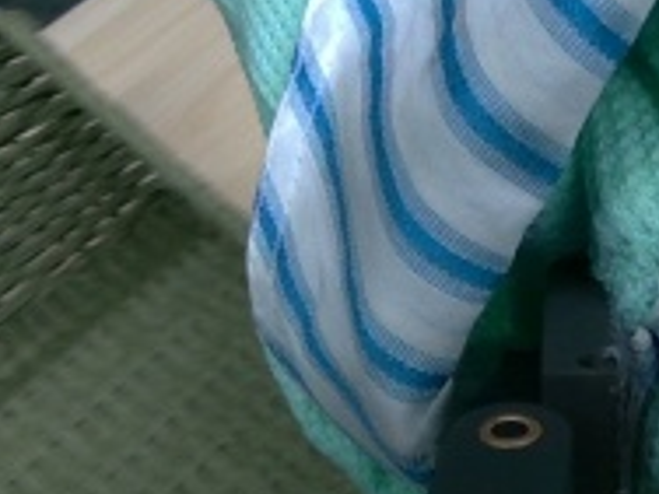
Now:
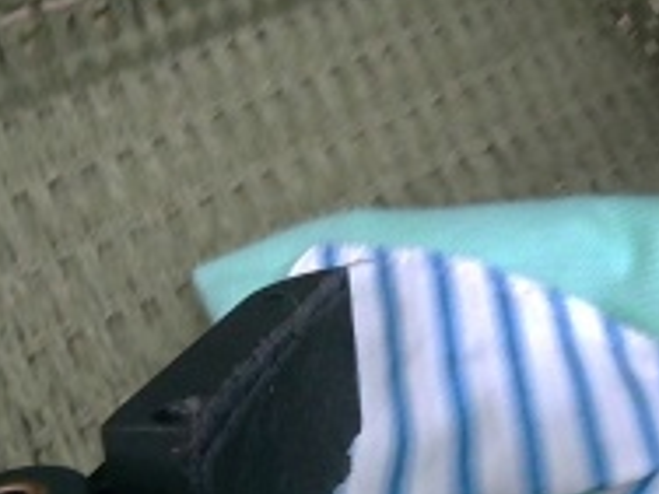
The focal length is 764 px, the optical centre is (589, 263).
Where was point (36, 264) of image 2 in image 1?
out of view
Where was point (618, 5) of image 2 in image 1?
hidden
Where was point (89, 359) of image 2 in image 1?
out of view
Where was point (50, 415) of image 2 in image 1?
out of view
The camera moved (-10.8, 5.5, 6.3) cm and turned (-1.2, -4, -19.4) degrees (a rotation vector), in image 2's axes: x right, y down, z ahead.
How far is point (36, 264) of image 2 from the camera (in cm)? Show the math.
Same point in image 1: out of view, so can't triangulate
Depth ≈ 22.3 cm
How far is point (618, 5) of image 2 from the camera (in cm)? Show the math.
Same point in image 1: hidden, so can't triangulate
Depth ≈ 25.9 cm
